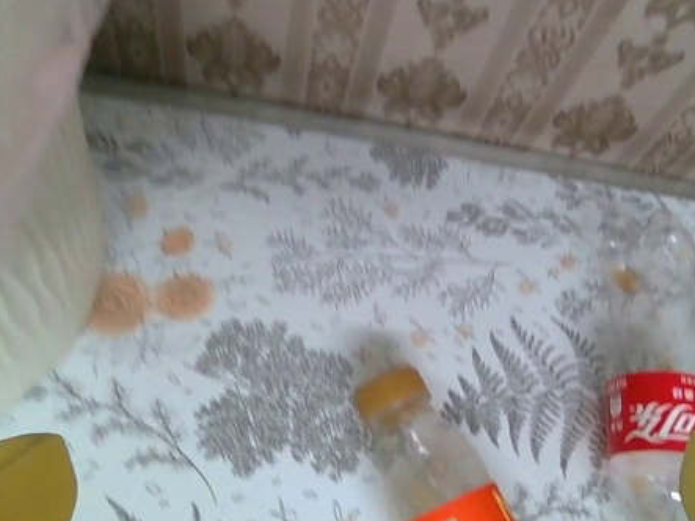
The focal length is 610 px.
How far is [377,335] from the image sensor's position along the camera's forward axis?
38.6cm

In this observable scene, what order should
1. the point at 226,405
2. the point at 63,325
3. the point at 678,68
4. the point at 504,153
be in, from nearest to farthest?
the point at 63,325 < the point at 226,405 < the point at 678,68 < the point at 504,153

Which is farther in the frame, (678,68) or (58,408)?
(678,68)

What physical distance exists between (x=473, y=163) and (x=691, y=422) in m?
0.230

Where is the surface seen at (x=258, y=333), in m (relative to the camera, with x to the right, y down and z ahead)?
(-0.054, 0.044, 0.373)

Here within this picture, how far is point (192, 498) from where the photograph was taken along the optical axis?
32.7 centimetres

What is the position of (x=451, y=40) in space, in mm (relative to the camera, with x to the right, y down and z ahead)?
(71, -152, 412)

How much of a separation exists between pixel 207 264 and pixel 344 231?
0.305 feet

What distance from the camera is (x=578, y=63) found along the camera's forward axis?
0.420 m

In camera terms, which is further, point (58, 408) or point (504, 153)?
point (504, 153)

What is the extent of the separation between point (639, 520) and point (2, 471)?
1.160ft

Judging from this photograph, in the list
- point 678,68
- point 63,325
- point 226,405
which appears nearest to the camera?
point 63,325

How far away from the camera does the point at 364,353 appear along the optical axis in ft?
1.242

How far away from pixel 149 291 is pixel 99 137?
4.83 inches

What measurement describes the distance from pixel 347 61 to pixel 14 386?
0.295 m

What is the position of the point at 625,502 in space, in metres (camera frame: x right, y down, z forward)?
(0.160, 0.140, 0.351)

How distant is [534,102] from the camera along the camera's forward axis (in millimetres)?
456

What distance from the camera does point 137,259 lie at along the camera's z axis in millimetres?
383

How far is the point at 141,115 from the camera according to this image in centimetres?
43.3

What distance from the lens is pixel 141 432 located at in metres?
0.337

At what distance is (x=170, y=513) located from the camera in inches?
12.66

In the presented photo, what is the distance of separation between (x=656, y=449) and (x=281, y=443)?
0.203 metres
